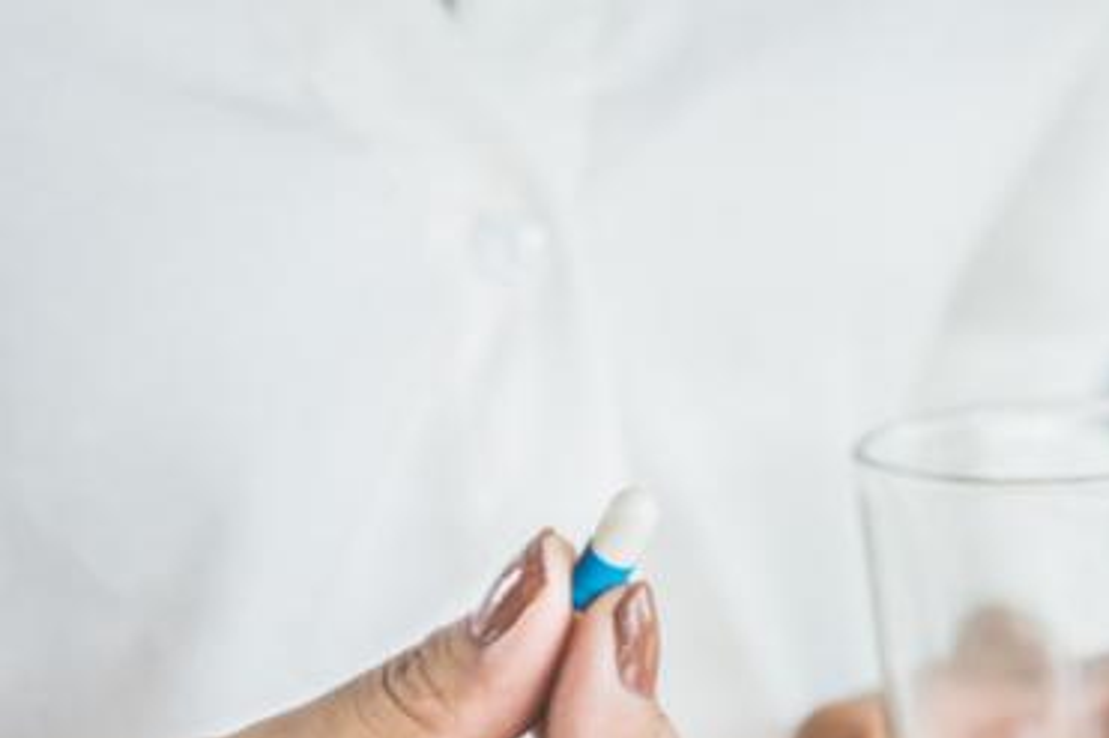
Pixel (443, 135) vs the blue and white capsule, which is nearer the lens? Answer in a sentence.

From the camera's viewpoint, the closer of pixel (443, 135) and the blue and white capsule is the blue and white capsule.

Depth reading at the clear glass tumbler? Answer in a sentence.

From the viewpoint of this photo, the clear glass tumbler is 61.1 cm away.

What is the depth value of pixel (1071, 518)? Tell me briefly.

The scene depth at pixel (1071, 518) is 57.5 cm.

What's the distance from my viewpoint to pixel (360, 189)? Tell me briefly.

The scene depth at pixel (360, 189) is 59.2 cm.

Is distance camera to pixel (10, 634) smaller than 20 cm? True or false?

False

